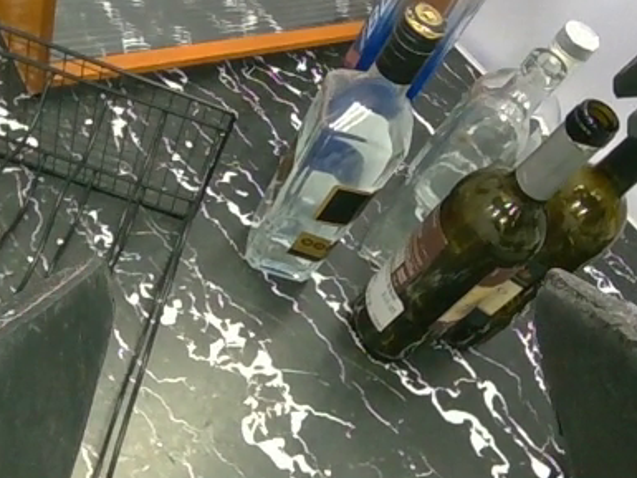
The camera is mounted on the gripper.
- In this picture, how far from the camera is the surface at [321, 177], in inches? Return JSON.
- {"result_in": 20.0}
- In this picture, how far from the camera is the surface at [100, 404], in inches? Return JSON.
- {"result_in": 20.3}
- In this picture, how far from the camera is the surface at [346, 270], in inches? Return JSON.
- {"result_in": 25.8}
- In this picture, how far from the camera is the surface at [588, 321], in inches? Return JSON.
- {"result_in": 4.7}
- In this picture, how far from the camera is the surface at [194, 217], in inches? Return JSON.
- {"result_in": 24.0}
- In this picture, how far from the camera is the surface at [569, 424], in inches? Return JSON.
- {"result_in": 5.1}
